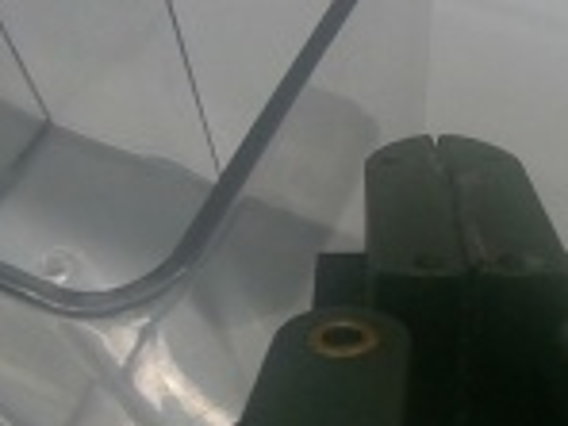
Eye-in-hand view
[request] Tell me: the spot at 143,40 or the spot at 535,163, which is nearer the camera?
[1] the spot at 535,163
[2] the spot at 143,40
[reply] [1] the spot at 535,163
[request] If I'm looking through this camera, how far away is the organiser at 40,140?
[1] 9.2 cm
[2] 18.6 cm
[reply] [2] 18.6 cm
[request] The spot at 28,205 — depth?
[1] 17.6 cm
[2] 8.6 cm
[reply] [1] 17.6 cm
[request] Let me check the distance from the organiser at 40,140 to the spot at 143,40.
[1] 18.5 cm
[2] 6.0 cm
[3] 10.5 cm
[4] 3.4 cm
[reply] [4] 3.4 cm
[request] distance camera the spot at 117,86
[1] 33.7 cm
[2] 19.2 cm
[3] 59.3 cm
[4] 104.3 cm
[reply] [2] 19.2 cm
